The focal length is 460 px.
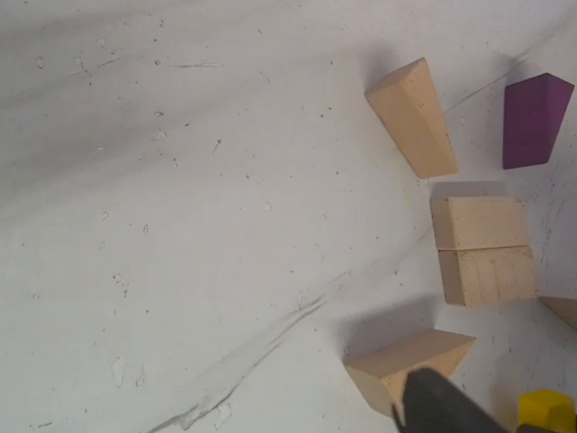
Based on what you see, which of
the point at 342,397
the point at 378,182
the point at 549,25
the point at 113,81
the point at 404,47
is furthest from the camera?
the point at 549,25

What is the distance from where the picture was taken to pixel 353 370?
27.1 centimetres

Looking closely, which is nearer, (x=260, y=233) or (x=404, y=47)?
(x=260, y=233)

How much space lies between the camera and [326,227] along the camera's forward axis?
10.93 inches

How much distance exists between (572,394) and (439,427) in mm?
307

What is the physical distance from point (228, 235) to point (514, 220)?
186 millimetres

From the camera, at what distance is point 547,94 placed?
33.4cm

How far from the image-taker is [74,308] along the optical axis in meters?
0.205

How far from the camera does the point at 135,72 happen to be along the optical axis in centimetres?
22.5

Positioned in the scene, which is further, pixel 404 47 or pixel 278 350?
pixel 404 47

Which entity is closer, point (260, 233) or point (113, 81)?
point (113, 81)

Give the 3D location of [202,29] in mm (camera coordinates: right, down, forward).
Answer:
(-48, -98, 246)

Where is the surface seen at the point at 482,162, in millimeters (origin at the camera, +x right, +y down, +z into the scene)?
(124, -37, 344)

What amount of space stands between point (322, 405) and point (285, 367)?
27 millimetres

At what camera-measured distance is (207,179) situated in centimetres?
24.2

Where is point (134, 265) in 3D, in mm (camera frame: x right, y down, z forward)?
(-75, 22, 220)

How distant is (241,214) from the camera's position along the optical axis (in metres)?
0.251

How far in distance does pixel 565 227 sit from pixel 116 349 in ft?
1.035

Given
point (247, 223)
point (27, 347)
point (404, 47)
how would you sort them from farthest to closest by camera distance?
point (404, 47) → point (247, 223) → point (27, 347)

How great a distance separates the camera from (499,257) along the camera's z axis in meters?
0.320

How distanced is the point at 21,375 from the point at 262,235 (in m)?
0.131

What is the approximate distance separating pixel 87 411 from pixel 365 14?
0.877ft

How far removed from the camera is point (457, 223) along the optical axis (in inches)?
12.06
